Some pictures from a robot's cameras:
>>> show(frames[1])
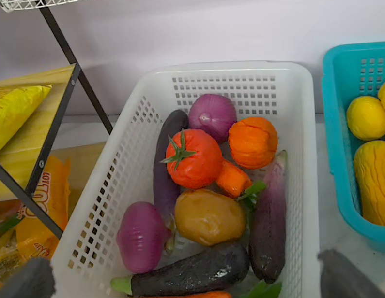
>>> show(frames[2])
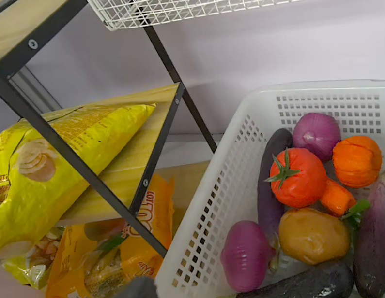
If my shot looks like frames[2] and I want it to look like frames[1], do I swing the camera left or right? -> Right
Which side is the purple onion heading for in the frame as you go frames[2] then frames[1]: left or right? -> Left
